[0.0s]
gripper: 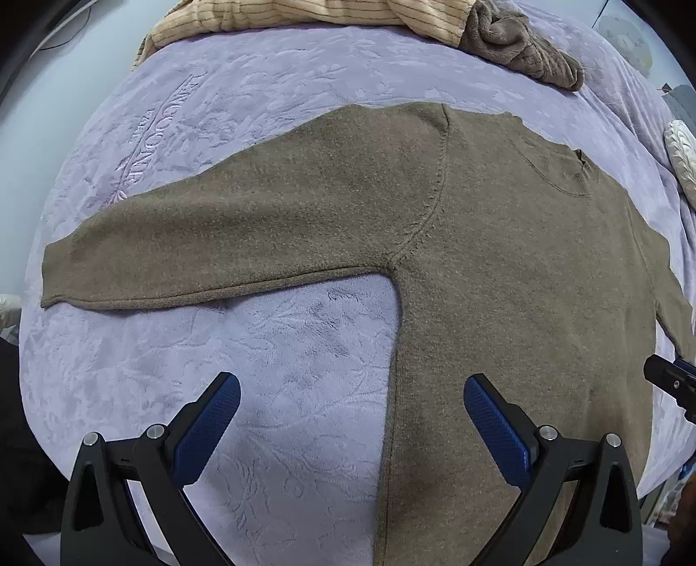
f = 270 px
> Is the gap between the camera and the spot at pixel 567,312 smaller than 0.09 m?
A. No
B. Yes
A.
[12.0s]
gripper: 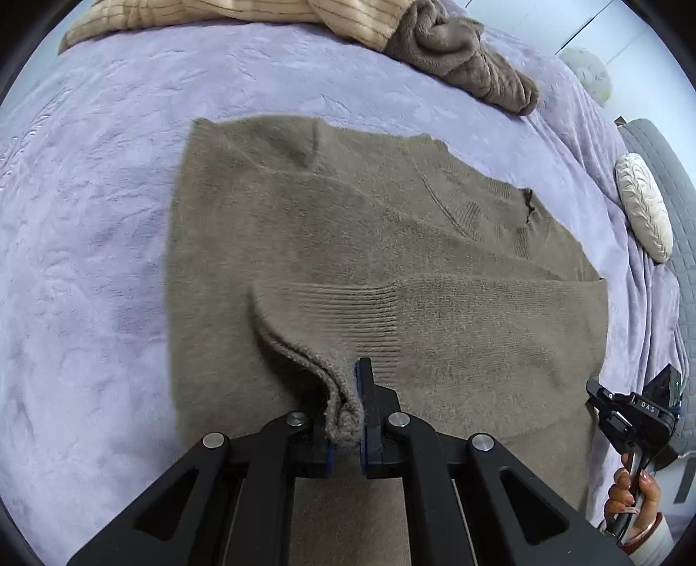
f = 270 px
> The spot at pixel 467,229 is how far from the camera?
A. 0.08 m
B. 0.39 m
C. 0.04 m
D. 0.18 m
D.
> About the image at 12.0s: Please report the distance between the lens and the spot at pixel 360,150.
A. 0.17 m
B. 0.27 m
A.
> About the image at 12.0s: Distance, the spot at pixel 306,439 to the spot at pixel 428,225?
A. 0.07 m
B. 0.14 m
B.
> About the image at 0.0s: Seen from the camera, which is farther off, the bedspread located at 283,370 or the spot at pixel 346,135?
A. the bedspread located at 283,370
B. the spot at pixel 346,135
B.
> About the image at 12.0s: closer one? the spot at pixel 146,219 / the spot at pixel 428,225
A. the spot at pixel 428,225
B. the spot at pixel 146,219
B.
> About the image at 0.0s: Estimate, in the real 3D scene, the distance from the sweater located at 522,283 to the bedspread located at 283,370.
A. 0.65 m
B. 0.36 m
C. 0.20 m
C.
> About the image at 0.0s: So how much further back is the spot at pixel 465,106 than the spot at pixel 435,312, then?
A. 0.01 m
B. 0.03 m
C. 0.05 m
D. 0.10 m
C.
